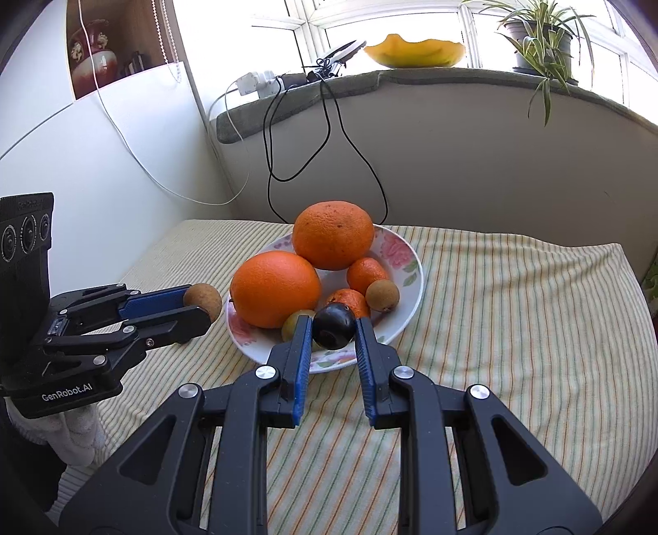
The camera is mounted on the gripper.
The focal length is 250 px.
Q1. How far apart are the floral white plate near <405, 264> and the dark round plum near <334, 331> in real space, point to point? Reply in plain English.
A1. In the real scene, the floral white plate near <405, 264> and the dark round plum near <334, 331> are separated by 125 mm, point to point.

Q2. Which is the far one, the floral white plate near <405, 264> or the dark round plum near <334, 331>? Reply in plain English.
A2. Of the floral white plate near <405, 264> and the dark round plum near <334, 331>, the one sitting further away is the floral white plate.

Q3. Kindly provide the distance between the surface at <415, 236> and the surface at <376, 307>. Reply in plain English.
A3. In the real scene, the surface at <415, 236> and the surface at <376, 307> are separated by 139 mm, point to point.

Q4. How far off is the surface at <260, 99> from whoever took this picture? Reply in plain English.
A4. From the viewpoint of this photo, the surface at <260, 99> is 449 mm away.

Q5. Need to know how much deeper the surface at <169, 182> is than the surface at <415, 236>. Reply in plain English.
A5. Depth-wise, the surface at <169, 182> exceeds the surface at <415, 236> by 206 mm.

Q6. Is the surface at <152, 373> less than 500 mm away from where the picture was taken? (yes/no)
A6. yes

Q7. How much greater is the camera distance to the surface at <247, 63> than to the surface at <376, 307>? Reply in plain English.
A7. The difference in camera distance, the surface at <247, 63> minus the surface at <376, 307>, is 408 mm.

